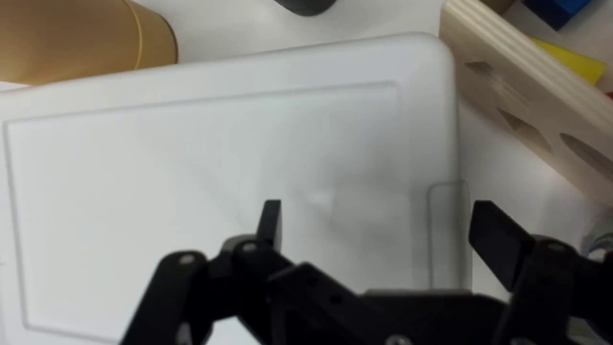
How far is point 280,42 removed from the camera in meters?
0.310

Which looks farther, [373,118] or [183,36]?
[183,36]

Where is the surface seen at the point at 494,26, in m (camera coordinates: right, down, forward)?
(0.071, -0.057, 0.135)

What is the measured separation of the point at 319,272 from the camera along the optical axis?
0.095 m

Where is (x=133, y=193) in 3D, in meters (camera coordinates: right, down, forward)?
(-0.104, 0.011, 0.208)

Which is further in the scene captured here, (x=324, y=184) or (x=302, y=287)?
(x=324, y=184)

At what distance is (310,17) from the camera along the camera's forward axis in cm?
30.0

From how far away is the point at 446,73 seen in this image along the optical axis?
5.93 inches

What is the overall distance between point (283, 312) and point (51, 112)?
0.216 metres

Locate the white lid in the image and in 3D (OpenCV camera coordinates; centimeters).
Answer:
(201,181), at (-5.9, 0.4, 19.3)

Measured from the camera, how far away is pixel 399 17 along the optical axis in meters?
0.277

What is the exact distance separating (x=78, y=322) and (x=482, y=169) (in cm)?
30.3

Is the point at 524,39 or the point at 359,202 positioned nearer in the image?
the point at 524,39

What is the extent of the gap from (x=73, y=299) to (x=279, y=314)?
20.3 centimetres

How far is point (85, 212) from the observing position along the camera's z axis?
22.1cm

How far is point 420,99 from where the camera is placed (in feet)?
0.502

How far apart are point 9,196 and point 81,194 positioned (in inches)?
2.58

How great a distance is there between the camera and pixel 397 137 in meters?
0.157
